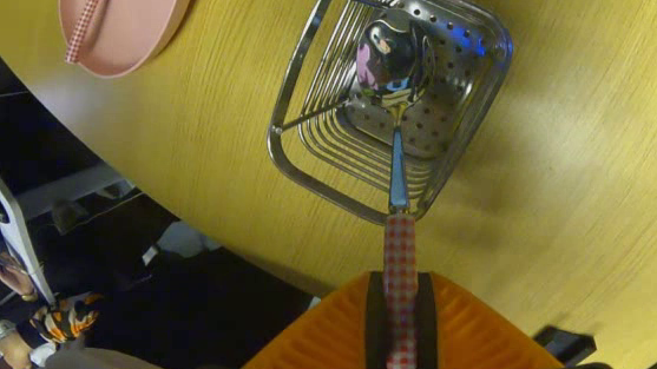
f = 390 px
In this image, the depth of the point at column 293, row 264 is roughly 12.9 inches.
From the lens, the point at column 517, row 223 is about 9.0 inches away.
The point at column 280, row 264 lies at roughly 13.1 inches from the camera.
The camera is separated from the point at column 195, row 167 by 12.7 inches.
